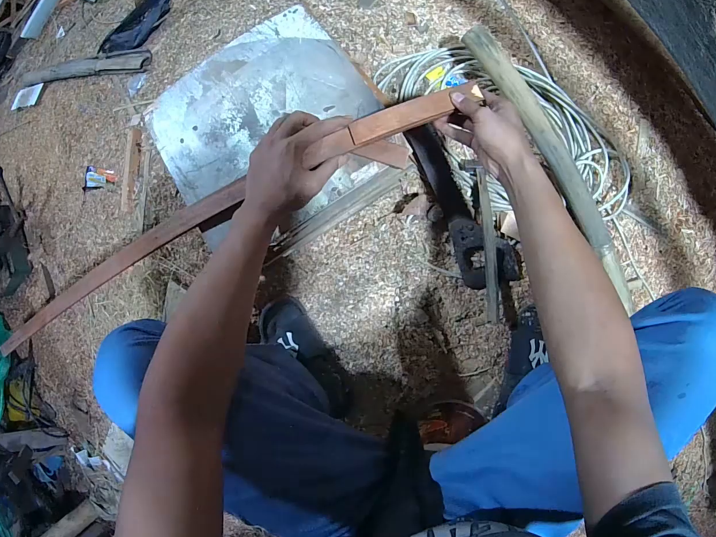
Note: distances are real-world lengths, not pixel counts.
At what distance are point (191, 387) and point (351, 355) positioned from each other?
1.556 feet

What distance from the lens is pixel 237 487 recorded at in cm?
31.8

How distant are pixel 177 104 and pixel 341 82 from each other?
0.841 feet

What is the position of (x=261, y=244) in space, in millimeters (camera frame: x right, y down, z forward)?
(-104, -26, 374)

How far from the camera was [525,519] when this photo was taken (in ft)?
0.994

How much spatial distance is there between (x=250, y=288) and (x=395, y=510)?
30.8cm

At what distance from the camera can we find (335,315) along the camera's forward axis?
27.64 inches

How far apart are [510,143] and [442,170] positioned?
0.769 feet

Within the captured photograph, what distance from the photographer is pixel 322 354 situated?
2.246 feet

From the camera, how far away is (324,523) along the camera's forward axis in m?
0.352

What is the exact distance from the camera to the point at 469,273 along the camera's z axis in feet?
1.991

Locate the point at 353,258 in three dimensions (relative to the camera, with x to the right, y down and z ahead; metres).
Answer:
(-0.008, -0.018, 0.661)

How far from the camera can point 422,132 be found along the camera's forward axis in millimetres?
564

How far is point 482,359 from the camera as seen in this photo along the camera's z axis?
2.101ft

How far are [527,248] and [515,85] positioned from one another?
324 millimetres

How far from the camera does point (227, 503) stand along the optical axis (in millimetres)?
311

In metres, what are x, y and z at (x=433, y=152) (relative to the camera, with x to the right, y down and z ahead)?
(0.128, -0.198, 0.574)
